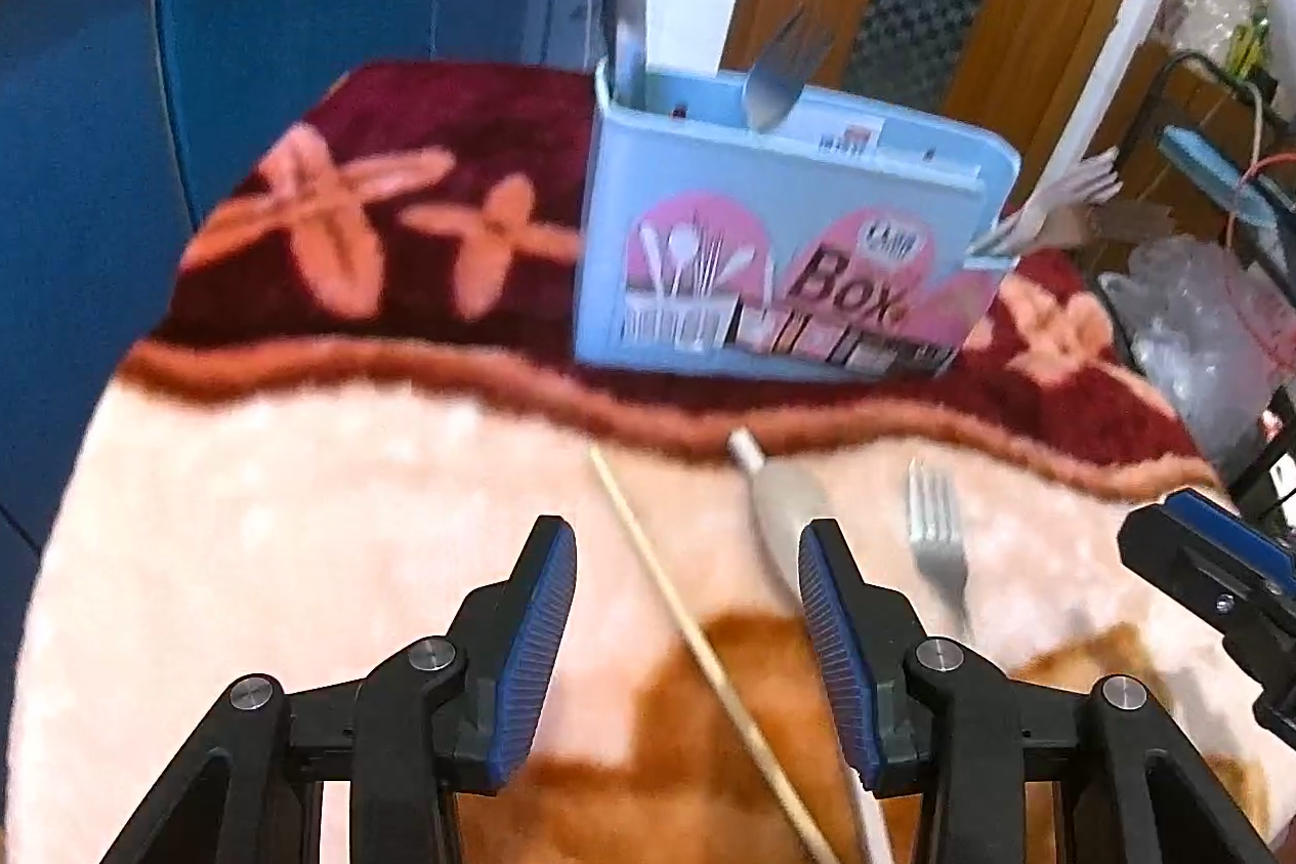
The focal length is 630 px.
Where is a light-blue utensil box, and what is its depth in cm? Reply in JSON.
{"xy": [806, 248], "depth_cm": 22.5}
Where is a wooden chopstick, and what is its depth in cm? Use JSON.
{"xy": [704, 655], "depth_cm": 17.6}
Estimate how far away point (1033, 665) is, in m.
0.192
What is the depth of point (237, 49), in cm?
48.3
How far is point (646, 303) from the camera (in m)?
0.238
